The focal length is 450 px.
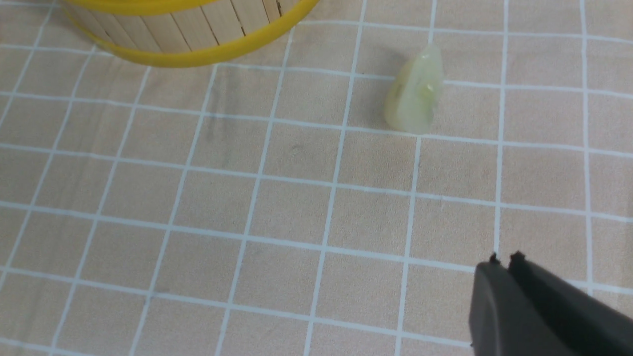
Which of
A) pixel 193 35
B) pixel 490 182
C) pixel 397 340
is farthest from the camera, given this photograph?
pixel 193 35

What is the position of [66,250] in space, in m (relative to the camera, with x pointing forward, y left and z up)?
(0.288, 0.158, -0.046)

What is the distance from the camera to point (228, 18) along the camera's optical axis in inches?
11.68

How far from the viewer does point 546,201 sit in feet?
0.87

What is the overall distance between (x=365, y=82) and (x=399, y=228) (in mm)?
104

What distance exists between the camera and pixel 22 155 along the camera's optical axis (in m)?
0.32

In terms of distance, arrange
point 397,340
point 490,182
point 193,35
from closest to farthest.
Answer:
point 397,340
point 490,182
point 193,35

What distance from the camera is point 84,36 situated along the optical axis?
351mm

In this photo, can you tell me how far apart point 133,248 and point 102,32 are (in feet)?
0.49

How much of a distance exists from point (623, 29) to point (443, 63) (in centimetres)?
12.0

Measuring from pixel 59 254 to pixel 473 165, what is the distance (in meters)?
0.27

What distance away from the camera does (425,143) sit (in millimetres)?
288

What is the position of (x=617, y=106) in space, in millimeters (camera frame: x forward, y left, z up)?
(282, -186, 44)

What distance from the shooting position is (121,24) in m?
0.30

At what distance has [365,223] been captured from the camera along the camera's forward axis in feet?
0.90

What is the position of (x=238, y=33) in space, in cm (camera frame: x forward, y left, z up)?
(31.1, 5.3, 9.9)

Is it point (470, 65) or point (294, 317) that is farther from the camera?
point (470, 65)

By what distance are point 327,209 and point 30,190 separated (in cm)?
20.1

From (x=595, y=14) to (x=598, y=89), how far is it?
0.06 metres

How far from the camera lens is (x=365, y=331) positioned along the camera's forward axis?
0.821ft

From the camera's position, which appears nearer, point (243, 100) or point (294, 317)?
point (294, 317)

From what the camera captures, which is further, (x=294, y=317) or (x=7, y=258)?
(x=7, y=258)

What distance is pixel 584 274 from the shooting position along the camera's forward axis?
0.25 m
